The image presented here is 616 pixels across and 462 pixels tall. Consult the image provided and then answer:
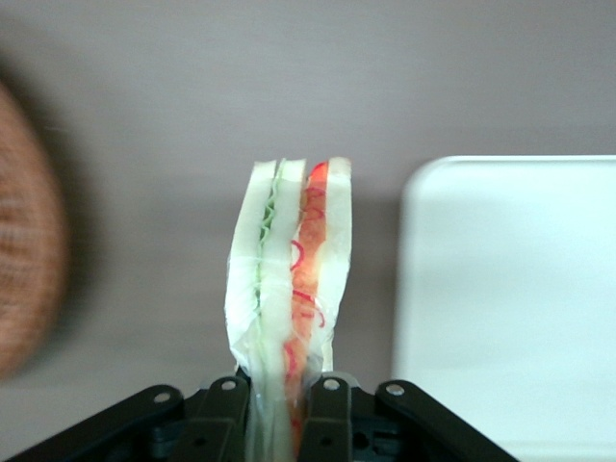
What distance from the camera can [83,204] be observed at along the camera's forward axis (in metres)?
0.28

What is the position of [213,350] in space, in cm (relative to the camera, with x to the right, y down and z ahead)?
(-8.2, 9.7, 31.4)

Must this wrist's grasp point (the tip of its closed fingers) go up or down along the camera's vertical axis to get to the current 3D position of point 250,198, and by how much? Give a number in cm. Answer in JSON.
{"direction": "up", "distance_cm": 6.8}

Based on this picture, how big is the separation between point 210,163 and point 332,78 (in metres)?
0.11

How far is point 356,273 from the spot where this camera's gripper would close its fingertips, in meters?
0.14

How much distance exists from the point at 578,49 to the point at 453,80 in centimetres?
8.6

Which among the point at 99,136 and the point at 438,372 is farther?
the point at 438,372

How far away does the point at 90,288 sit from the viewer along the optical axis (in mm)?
301

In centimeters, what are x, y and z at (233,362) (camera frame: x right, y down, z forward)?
(-2.8, 4.5, 13.4)

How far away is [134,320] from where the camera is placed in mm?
308

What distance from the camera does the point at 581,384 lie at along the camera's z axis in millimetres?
313

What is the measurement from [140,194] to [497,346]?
31.0 centimetres

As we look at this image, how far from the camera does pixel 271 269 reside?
0.441 feet

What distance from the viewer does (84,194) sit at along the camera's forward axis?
0.928ft

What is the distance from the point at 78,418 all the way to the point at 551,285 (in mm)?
418

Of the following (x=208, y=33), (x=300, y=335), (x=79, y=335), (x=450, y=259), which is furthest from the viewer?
(x=79, y=335)

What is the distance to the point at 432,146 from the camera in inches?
10.70

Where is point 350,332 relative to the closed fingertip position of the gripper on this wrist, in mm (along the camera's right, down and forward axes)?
(45, 27, 144)

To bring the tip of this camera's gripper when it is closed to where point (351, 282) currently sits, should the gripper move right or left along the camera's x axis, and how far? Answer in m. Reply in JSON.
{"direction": "right", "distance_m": 0.045}

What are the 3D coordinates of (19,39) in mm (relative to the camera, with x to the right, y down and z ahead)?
(-202, -136, 259)

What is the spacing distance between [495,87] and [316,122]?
0.13 m

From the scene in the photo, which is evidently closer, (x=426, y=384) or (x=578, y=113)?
(x=578, y=113)

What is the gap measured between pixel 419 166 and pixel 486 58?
0.09 m

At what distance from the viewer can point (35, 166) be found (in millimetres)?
228

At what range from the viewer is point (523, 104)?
0.866ft

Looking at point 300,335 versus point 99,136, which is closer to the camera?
point 300,335

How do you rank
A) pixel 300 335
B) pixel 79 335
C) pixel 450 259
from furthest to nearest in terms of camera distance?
1. pixel 79 335
2. pixel 450 259
3. pixel 300 335
